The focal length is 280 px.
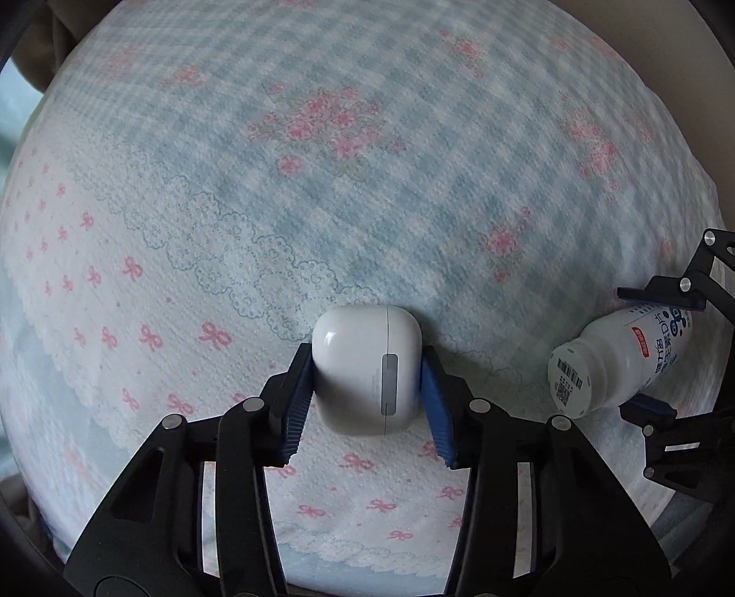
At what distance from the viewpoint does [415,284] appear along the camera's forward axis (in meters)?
0.099

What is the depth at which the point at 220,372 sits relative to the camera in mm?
97

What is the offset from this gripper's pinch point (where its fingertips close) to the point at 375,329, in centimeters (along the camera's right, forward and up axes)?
(0.2, -3.8, 2.0)

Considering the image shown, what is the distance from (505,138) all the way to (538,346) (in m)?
0.088

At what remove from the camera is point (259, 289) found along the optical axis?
9.6cm

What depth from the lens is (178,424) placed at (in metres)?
0.061

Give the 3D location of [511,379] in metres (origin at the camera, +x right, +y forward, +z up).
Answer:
(0.059, 0.103, -0.040)

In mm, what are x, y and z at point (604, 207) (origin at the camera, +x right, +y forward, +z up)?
(115, 100, 37)

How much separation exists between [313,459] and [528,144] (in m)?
0.162

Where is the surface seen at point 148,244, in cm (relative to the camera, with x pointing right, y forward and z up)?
(-9.4, 9.3, 1.7)

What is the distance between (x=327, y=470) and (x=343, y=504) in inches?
0.95

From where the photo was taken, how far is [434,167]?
3.81 inches

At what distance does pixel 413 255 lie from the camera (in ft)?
0.322

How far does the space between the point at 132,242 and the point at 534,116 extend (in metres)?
0.190

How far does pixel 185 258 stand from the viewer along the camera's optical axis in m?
0.094

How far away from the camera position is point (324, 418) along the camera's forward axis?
3.76 inches

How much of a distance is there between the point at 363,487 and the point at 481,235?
11.7 cm

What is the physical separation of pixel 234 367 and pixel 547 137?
0.542ft

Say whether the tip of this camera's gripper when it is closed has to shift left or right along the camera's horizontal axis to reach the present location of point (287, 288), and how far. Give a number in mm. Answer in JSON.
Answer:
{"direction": "left", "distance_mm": 28}

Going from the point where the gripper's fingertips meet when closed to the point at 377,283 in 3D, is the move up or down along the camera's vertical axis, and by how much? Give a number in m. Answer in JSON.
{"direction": "up", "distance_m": 0.035}

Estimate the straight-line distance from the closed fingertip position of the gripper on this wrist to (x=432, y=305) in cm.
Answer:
4.7

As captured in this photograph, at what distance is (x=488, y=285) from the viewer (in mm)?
100
